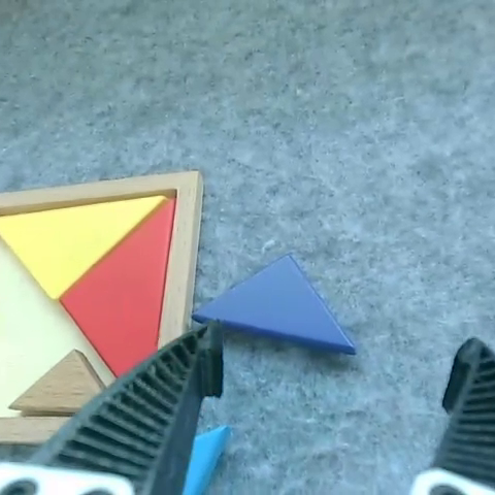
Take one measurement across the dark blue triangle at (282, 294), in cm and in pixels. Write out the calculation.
Physical size ~ 3.4 cm
Opposite edges: (273, 337), (291, 256)
Size in the image = sqrt((291 - 273)**2 + (337 - 256)**2) = 83 px
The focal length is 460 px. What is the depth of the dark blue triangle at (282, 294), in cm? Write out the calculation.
Depth = focal length * physical size / size in the image = 460 * 3.4 / 83 = 18.8 cm
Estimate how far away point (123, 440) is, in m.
0.08
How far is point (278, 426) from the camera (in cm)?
16.8
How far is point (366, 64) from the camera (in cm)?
23.6
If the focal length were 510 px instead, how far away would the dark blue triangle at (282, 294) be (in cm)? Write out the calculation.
Depth = focal length * physical size / size in the image = 510 * 3.4 / 83 = 20.9 cm
